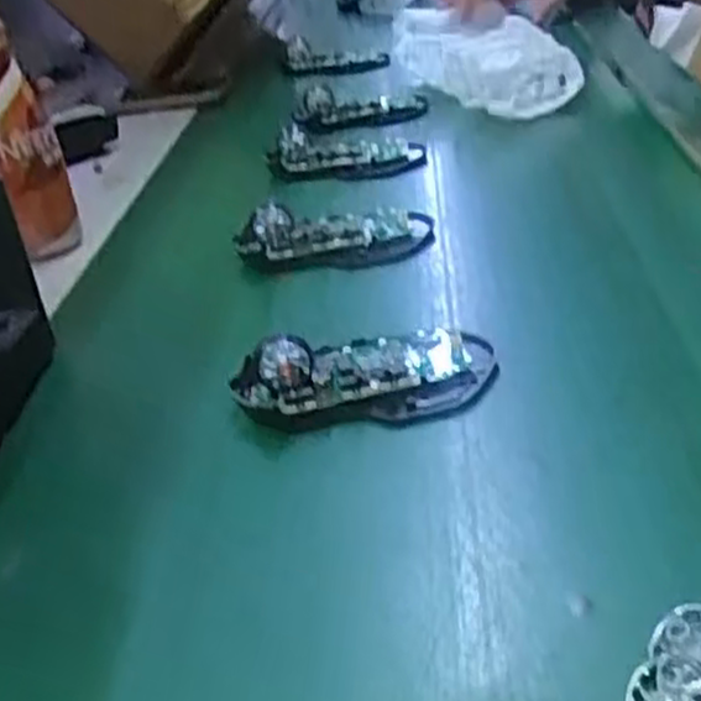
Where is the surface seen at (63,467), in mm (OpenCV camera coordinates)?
(-132, 55, 455)

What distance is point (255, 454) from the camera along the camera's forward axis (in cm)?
41.3

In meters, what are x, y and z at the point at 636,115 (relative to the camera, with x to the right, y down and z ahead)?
(0.245, -0.201, 0.827)

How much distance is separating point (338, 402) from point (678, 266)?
21.4 centimetres

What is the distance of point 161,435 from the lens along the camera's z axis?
44.7 centimetres

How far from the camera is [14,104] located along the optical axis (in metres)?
0.65

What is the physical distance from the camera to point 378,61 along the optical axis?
46.39 inches

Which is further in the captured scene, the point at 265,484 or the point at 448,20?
the point at 448,20

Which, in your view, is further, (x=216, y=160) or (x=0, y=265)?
(x=216, y=160)

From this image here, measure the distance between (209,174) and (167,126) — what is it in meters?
0.27

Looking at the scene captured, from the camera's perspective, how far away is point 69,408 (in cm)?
51.3

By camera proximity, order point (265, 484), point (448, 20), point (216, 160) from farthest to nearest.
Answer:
point (448, 20)
point (216, 160)
point (265, 484)

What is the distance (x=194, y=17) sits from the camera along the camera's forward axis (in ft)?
3.66

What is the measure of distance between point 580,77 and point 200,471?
22.80 inches

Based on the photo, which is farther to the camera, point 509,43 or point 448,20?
point 448,20

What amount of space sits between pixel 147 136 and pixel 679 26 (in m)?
0.65

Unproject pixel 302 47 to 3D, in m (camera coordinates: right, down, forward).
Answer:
(-0.055, -0.356, 1.174)

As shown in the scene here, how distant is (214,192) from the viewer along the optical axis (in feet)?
2.47

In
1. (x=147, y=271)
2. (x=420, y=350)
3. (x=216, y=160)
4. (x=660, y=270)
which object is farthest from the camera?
(x=216, y=160)

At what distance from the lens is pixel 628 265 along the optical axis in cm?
53.0

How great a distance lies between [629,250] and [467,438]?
213mm

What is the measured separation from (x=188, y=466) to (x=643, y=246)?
28.9 centimetres

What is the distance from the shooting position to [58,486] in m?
0.44
